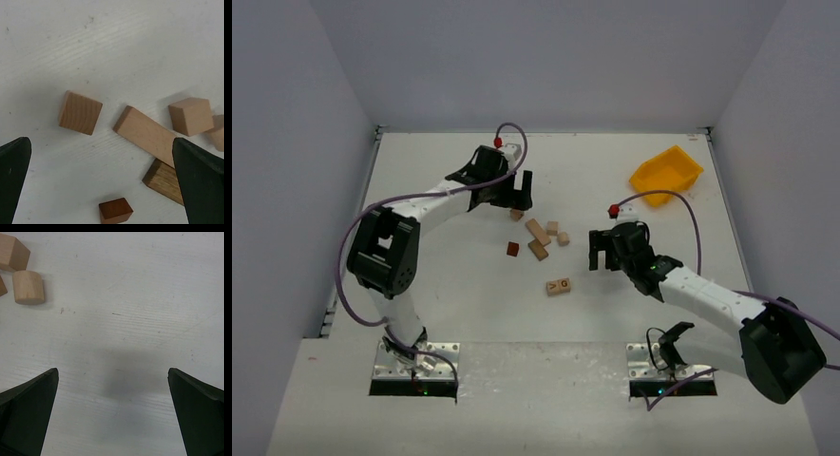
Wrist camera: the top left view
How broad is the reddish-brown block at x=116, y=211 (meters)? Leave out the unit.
0.022
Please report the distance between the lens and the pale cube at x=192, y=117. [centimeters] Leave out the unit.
22.0
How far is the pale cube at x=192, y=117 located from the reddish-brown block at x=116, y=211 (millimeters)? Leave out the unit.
118
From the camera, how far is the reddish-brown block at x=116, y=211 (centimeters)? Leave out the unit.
23.4
